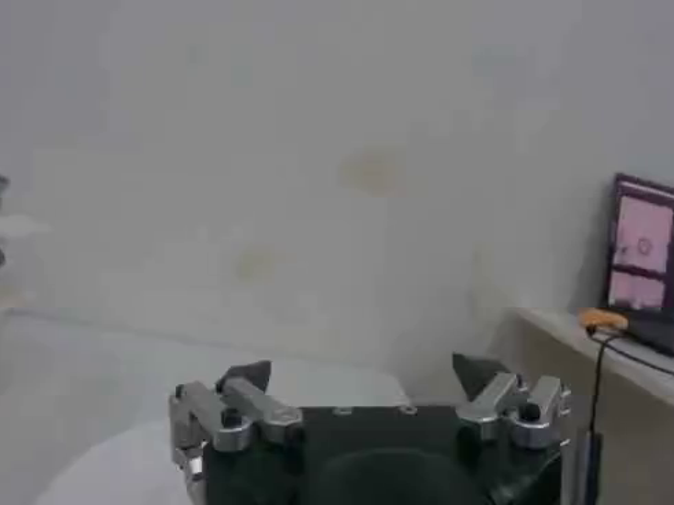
In this picture, how far from the camera is the spot at <338, 303>? Roughly is fine. Answer: Approximately 72 cm.
Is the spot at <18, 395> nearer the camera than the spot at <297, 222>, or is it the reverse? Answer: The spot at <18, 395>.
Need to know how much deeper the spot at <284, 294> is than the spot at <165, 446>. Roughly is fine. Answer: Approximately 30 cm.
distance the spot at <203, 126> and the spot at <15, 434>
Roughly is fine. Answer: Approximately 44 cm.
How far back from the lens is the spot at <203, 126>? Roughly is fine. Answer: Approximately 65 cm.
Give the depth of the spot at <15, 434> relative to the camera. Roughly is fine. Answer: Approximately 41 cm.
